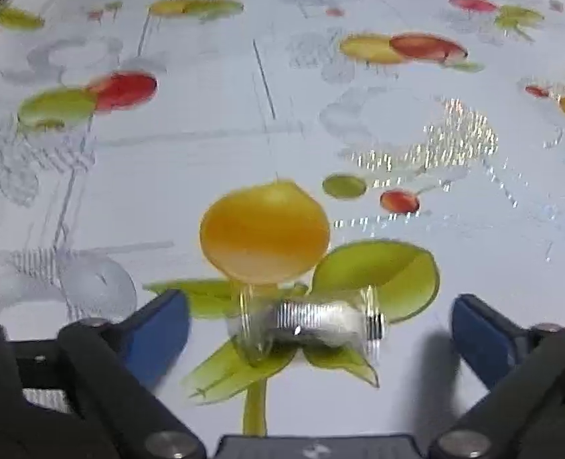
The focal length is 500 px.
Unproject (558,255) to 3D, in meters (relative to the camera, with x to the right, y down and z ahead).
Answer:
(0.119, 0.014, 0.192)

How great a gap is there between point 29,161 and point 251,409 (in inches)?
7.26

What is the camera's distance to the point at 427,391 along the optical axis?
0.150 meters

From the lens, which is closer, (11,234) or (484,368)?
(484,368)

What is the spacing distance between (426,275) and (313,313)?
5.5 centimetres

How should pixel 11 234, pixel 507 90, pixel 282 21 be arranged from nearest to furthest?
pixel 11 234 < pixel 507 90 < pixel 282 21

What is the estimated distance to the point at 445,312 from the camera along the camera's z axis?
0.174m

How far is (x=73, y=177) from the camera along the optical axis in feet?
0.768

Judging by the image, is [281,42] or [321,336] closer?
[321,336]

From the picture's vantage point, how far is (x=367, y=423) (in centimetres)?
14.3

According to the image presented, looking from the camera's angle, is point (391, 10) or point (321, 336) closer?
point (321, 336)

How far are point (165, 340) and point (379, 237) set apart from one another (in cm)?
10.4

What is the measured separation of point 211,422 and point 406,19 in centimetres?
38.4

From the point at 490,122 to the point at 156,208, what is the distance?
0.197 metres

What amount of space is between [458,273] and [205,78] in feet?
0.685

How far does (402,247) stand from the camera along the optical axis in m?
0.199

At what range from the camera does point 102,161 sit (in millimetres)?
244

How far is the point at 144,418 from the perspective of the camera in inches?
2.79

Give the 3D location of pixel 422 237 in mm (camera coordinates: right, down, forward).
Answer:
(59, 4, 204)

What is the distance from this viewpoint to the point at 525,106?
29.2 centimetres

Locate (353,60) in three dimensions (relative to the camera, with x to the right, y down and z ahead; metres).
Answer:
(0.049, -0.119, 0.335)

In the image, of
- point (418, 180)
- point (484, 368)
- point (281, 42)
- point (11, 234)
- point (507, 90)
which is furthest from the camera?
point (281, 42)

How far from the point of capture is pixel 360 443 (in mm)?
64
